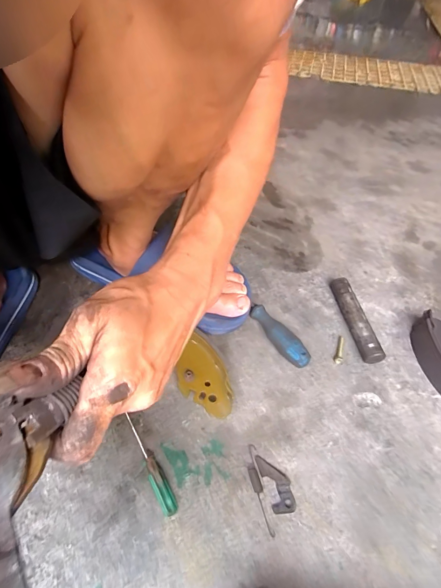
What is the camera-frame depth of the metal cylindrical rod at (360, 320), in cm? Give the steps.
Edge pixels: (334, 278), (376, 363)
Actual size across the line of sight ≈ 12.8 cm
Size in the image = √((376 − 334)² + (363 − 278)²) = 95 px
Focal length ≈ 320 px
Distance = focal length × actual size / size in the image = 320 × 12.8 / 95 = 43.1 cm
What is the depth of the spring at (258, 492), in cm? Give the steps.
Edge pixels: (250, 444), (271, 537)
Actual size across the line of sight ≈ 9.3 cm
Size in the image = √((271 − 250)² + (537 − 444)²) = 95 px
Distance = focal length × actual size / size in the image = 320 × 9.3 / 95 = 31.3 cm
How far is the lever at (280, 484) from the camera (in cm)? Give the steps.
Edge pixels: (258, 455), (279, 514)
Actual size across the line of sight ≈ 6.2 cm
Size in the image = √((279 − 258)² + (514 − 455)²) = 63 px
Distance = focal length × actual size / size in the image = 320 × 6.2 / 63 = 31.5 cm
